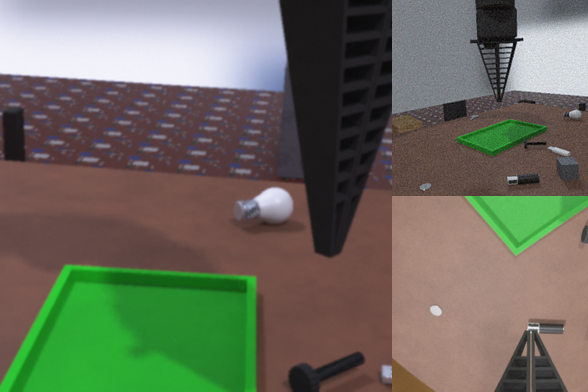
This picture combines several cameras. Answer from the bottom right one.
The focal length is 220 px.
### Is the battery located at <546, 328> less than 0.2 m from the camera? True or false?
false

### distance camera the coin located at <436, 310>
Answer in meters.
0.316 m

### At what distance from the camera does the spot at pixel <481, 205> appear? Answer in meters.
0.219 m

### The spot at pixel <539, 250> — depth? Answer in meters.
0.240 m

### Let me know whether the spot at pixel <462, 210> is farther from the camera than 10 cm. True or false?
true

